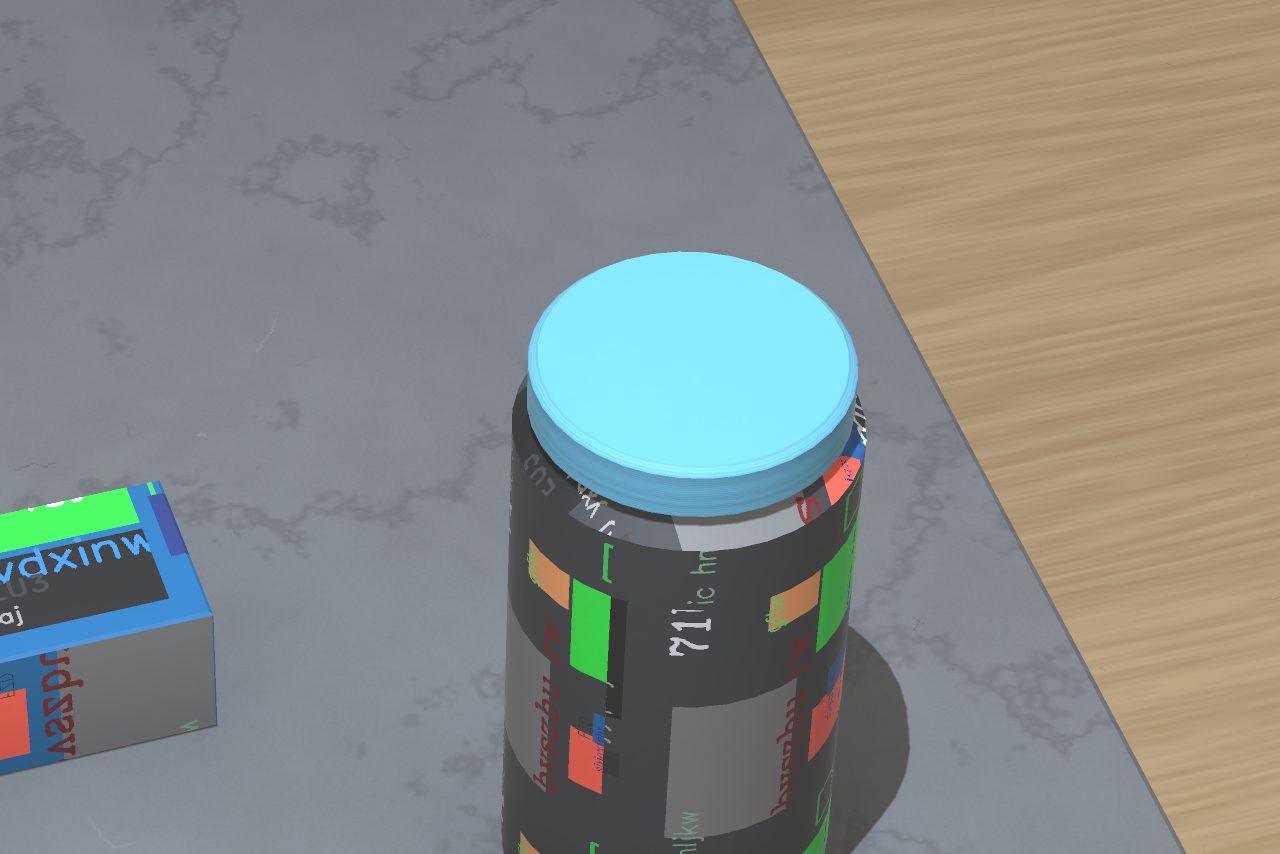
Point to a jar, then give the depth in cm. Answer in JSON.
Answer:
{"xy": [679, 563], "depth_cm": 97.3}

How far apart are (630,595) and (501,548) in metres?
0.177

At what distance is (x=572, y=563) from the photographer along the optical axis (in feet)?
3.232

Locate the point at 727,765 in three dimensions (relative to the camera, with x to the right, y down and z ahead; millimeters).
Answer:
(19, 73, 1018)

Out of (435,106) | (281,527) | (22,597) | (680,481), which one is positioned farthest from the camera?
(435,106)

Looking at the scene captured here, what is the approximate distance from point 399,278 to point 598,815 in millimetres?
235

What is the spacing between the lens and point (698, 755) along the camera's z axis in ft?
3.326

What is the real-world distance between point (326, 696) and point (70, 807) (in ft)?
0.224

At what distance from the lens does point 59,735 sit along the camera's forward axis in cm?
109.3

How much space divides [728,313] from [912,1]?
1.690 meters

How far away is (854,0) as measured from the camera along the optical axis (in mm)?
2662

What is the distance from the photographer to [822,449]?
972mm

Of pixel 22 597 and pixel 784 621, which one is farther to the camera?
pixel 22 597

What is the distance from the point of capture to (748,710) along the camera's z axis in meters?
1.008

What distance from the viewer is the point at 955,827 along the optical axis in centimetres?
109.6

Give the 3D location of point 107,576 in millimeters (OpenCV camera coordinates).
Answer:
(-123, 35, 1090)

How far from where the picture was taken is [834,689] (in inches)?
40.68

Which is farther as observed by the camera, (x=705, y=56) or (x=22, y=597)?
(x=705, y=56)
